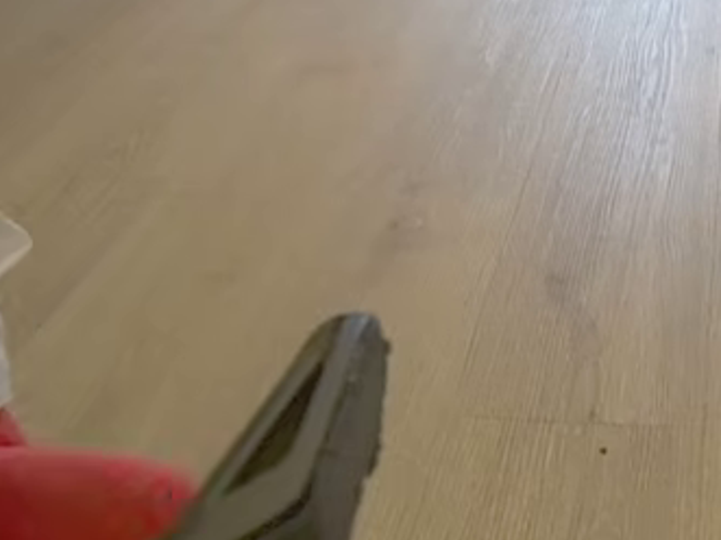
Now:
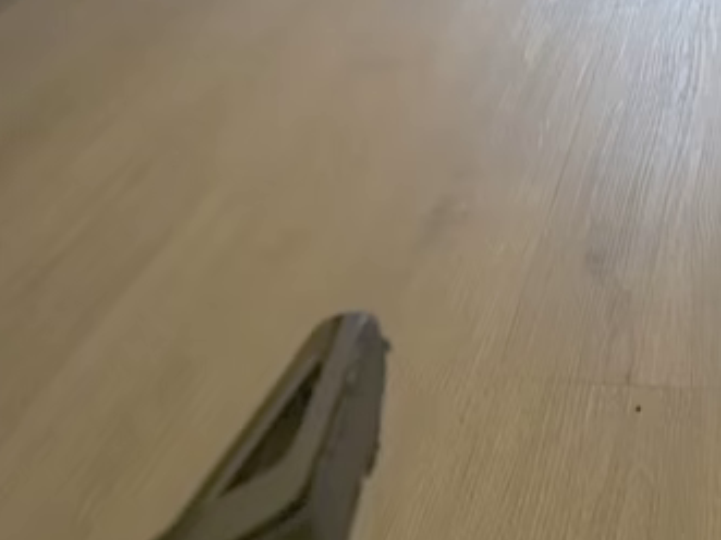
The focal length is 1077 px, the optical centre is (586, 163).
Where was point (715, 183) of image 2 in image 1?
[686, 198]
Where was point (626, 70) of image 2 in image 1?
[592, 74]
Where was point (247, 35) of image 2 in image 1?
[192, 34]
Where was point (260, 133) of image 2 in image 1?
[202, 141]
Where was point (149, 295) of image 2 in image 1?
[76, 320]
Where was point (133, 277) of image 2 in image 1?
[60, 301]
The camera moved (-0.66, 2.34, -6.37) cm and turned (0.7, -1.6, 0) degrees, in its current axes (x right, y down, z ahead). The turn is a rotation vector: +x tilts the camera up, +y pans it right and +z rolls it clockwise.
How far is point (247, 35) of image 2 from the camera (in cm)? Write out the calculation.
Same point in image 1: (192, 34)
Lens distortion: small
With the camera's turn undone = (192, 34) rotated by (-0.7, 1.6, 0) degrees = (226, 49)
Shift in x = 226 - 247 = -21 px
Pixels from centre = 226 - 586 = -360 px
Depth = (focal length · move right - pixels from centre · move ahead) / shift = (1077 · (-0.66) - (-360) · (-6.37)) / (-21) = (-710.82 - 2293.2) / (-21) = -3004.02 / (-21) = 143.0 cm
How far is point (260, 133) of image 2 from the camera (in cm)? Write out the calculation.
Same point in image 1: (202, 141)
Lens distortion: small
With the camera's turn undone = (202, 141) rotated by (-0.7, 1.6, 0) degrees = (236, 154)
Shift in x = 236 - 260 = -24 px
Pixels from centre = 236 - 586 = -350 px
Depth = (focal length · move right - pixels from centre · move ahead) / shift = (1077 · (-0.66) - (-350) · (-6.37)) / (-24) = (-710.82 - 2229.5) / (-24) = -2940.32 / (-24) = 122.5 cm
